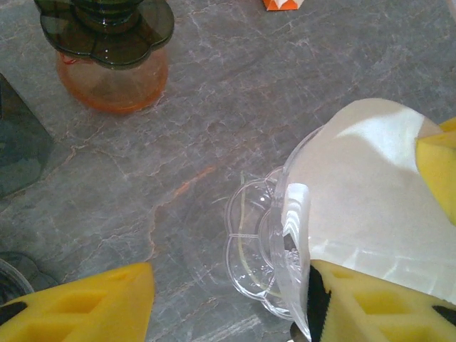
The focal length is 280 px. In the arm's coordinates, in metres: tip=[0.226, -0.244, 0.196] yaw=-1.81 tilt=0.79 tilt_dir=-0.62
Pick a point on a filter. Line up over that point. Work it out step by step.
Filter: at (363, 185)
Spot straight below the gripper: (161, 258)
Gap right in the image ~ 0.076 m
Gap up in the image ~ 0.038 m
Image right, in the arm's axes = (cos(yaw), sin(yaw)) = (cos(-1.81), sin(-1.81)) = (-0.237, -0.972)
Image up, in the arm's axes = (-sin(yaw), cos(yaw)) = (0.972, -0.237)
Move = gap right * image right + gap up * image up = 0.076 * (-0.237, -0.972) + 0.038 * (0.972, -0.237) = (0.019, -0.083) m
Target = tip + move = (0.226, -0.244) + (0.019, -0.083) = (0.245, -0.327) m
Length of the move = sqrt(0.019**2 + (-0.083)**2) = 0.085 m
Lined up to begin with (within 0.02 m)? 0.085 >= 0.02, so no
